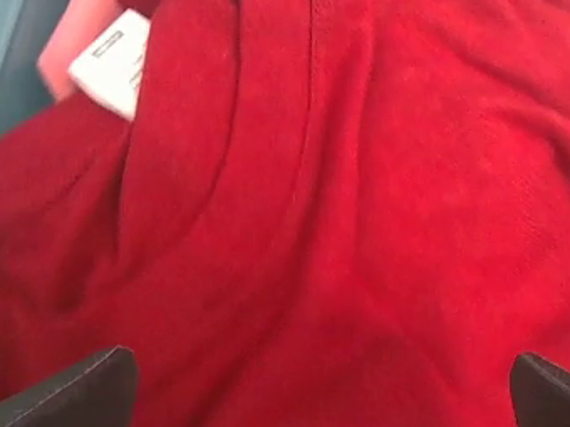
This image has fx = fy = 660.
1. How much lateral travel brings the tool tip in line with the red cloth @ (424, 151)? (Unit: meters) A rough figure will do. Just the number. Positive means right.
0.03
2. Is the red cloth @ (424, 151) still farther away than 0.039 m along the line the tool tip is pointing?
Yes.
